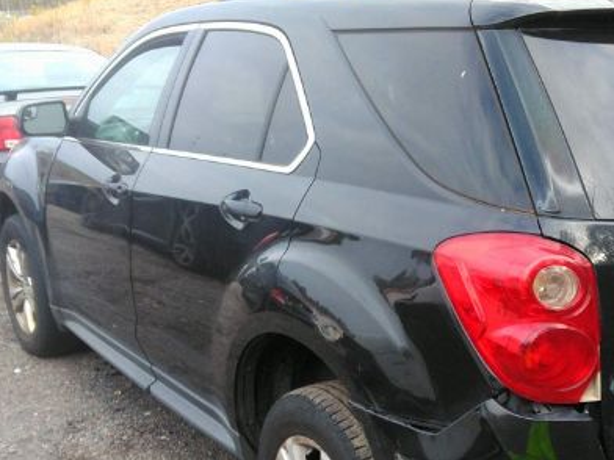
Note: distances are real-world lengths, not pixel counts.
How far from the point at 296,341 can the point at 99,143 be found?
179 centimetres

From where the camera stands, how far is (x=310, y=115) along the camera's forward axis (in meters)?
2.65

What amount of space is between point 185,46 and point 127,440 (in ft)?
5.80

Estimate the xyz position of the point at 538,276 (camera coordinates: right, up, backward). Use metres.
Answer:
(0.50, -0.10, -1.88)

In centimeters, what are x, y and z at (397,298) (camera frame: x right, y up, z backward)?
(22, -16, -211)

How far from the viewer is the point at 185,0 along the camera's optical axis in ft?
162

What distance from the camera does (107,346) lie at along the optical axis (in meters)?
4.02

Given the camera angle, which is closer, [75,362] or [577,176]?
[577,176]

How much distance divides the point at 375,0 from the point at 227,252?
87 centimetres

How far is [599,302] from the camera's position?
1.88 m

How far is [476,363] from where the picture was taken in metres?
1.93

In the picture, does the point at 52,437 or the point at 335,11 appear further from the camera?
the point at 52,437

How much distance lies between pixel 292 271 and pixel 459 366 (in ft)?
2.15

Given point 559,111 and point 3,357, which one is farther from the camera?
point 3,357

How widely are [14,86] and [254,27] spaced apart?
18.0 ft

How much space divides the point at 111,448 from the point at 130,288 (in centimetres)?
86

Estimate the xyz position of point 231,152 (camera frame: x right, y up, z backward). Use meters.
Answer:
(-0.24, 0.25, -3.00)

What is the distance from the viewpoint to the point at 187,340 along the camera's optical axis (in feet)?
10.5

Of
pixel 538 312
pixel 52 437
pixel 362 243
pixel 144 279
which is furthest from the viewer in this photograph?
pixel 52 437

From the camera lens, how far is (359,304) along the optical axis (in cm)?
220

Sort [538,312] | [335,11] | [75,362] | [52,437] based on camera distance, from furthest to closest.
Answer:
[75,362], [52,437], [335,11], [538,312]

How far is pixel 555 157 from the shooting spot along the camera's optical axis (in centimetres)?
200

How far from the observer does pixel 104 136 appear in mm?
4021
